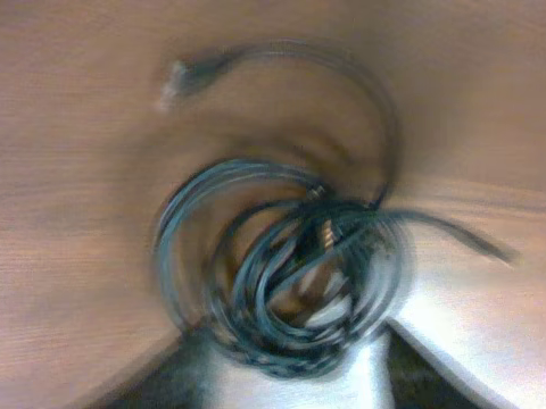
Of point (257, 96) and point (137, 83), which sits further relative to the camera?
point (257, 96)

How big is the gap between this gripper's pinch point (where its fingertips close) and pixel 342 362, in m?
0.203

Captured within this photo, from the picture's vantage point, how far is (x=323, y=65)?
0.821 ft

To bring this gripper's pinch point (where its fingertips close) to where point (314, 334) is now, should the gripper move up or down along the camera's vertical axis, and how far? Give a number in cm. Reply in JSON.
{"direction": "down", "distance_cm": 5.6}

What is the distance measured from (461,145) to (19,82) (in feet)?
0.991

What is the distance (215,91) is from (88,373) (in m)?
0.179

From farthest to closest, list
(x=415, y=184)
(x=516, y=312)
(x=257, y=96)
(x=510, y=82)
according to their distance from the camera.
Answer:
(x=516, y=312) > (x=510, y=82) > (x=415, y=184) > (x=257, y=96)

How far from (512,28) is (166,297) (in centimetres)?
35.6

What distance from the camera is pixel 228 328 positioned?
0.778 feet

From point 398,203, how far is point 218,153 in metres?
0.142

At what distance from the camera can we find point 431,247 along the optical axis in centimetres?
29.4

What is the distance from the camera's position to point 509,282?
0.329 meters

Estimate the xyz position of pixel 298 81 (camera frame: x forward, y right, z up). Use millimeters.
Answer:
(245, 17, 82)

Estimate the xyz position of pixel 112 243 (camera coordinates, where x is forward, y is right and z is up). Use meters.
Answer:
(0.216, -0.090, -0.022)

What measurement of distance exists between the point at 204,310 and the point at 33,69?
161mm

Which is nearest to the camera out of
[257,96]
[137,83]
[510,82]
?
[137,83]

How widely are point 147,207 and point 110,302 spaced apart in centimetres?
5.8

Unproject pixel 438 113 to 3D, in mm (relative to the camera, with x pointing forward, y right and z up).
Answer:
(286, 133, 74)

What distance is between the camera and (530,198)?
330mm

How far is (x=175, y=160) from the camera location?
224 mm

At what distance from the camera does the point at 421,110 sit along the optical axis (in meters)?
0.280

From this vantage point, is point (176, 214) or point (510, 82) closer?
point (176, 214)

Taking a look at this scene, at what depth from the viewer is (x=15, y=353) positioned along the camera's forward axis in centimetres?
20.5

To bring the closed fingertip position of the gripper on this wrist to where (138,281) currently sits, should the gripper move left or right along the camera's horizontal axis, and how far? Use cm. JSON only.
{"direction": "left", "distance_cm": 8.6}

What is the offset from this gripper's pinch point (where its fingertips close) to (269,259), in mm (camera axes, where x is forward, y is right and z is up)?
(141, -10, -1)

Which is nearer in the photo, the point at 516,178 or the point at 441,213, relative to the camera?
the point at 441,213

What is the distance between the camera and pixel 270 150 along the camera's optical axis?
0.242 meters
